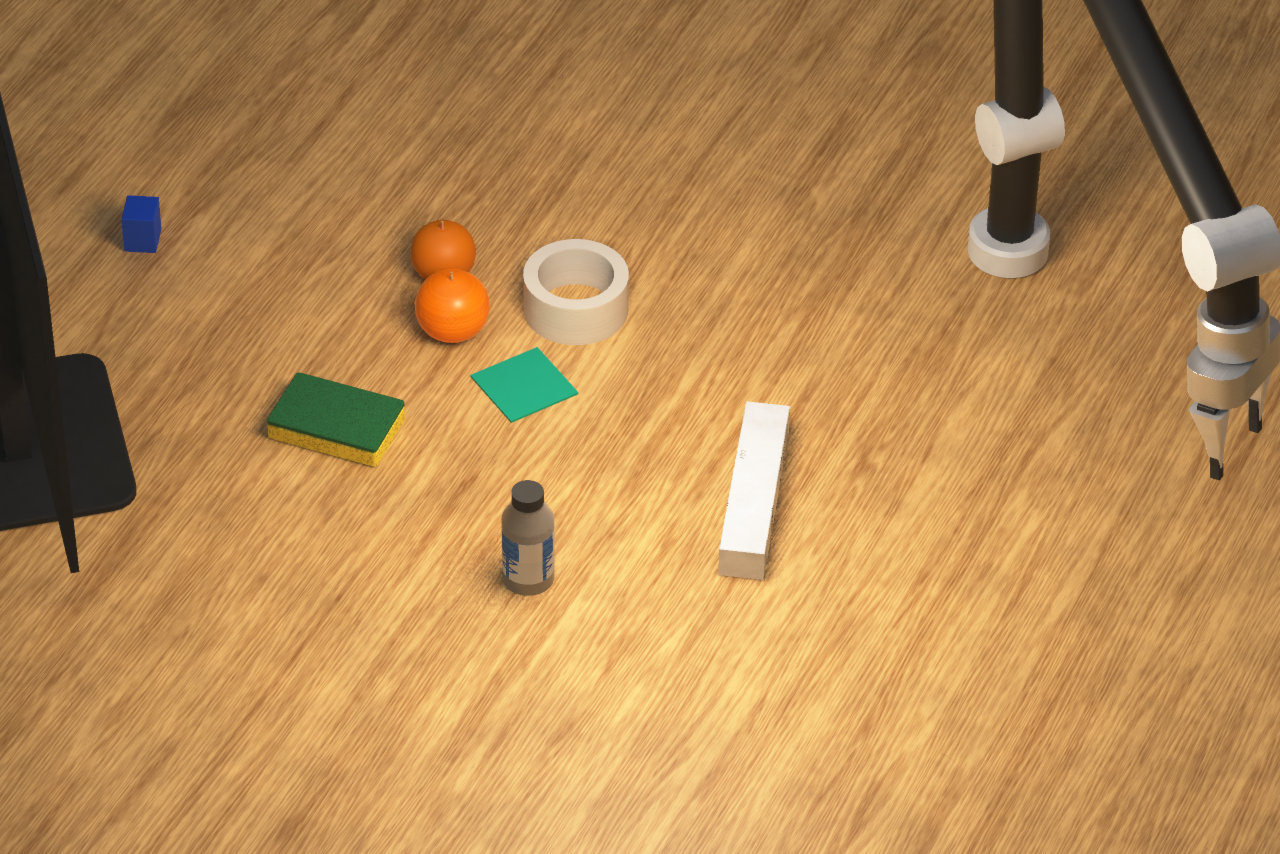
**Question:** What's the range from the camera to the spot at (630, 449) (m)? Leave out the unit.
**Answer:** 4.18

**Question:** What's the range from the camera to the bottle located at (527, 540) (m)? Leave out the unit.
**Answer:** 3.99

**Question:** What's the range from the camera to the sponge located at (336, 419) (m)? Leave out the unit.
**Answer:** 4.17

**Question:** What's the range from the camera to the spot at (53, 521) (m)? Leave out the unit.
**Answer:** 4.10

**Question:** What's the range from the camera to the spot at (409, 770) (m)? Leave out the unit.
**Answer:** 3.88

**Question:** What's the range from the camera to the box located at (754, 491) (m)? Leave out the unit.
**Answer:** 4.09

